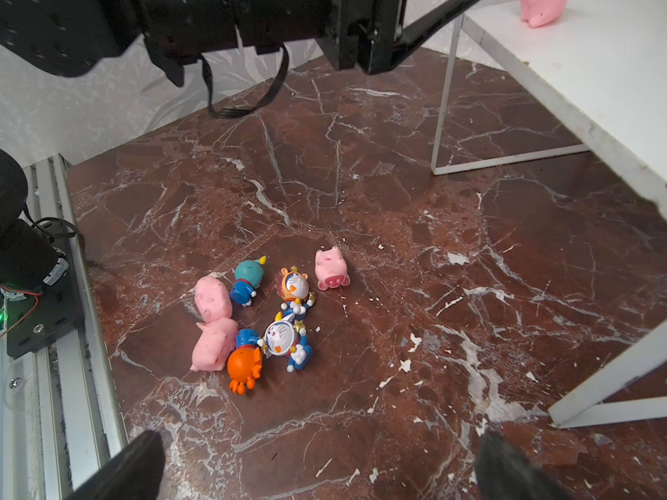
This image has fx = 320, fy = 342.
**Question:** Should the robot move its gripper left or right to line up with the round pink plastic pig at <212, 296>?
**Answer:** left

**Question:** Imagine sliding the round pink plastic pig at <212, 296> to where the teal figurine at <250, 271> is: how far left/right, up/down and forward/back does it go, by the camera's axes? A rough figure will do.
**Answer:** right 3 cm, up 2 cm and forward 2 cm

